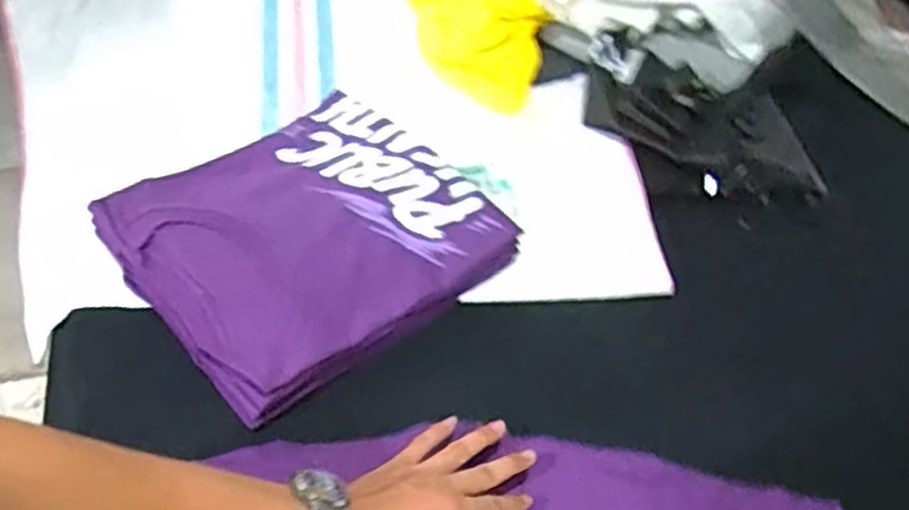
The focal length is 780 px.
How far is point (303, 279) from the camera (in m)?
0.75
